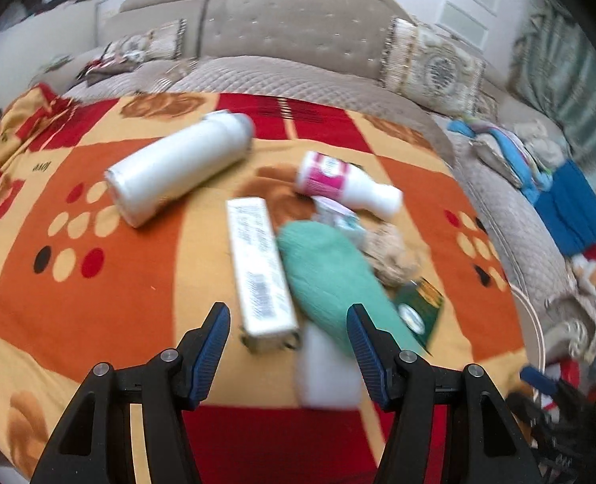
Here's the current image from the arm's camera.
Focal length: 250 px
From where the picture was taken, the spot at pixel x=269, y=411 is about 13.6 centimetres away.
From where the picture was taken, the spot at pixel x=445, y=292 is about 22.5 centimetres away.
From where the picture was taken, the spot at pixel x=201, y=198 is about 23.8 centimetres away.
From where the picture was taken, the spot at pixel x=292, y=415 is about 13.7 centimetres away.
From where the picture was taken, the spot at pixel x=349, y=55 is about 110.9 centimetres away.
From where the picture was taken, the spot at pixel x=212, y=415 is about 12.6 centimetres away.
